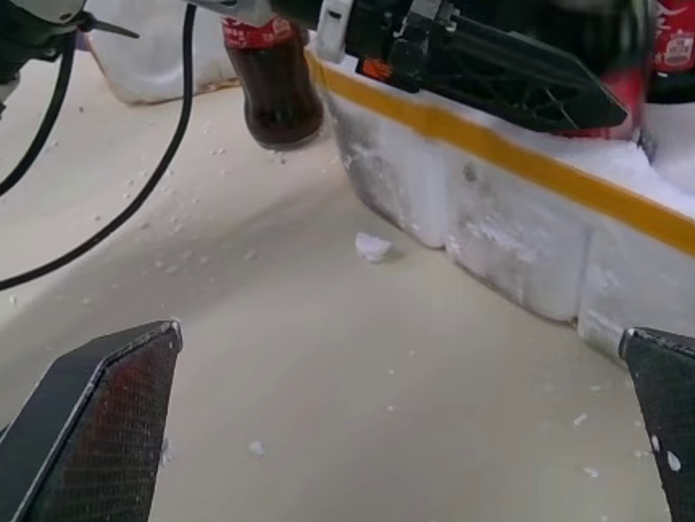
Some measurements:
viewer distance to point 192,226 (centimetres):
41.0
spatial distance point 321,20 to point 270,311 (centimetres):
16.1
point 270,311 range from camera (centimetres):
35.0
depth reading for point 394,244 (centimetres):
37.2
